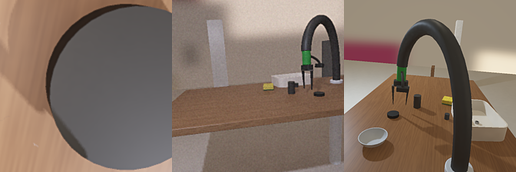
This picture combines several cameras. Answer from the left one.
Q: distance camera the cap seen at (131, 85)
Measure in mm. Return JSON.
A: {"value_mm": 144}
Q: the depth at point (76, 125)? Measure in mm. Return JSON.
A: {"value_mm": 144}
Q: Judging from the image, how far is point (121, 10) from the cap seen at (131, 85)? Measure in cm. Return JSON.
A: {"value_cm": 2.7}
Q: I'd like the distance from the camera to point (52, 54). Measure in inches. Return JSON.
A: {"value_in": 5.9}
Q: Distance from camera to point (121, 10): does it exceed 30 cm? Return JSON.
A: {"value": false}
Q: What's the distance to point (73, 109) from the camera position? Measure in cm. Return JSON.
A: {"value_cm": 14.2}
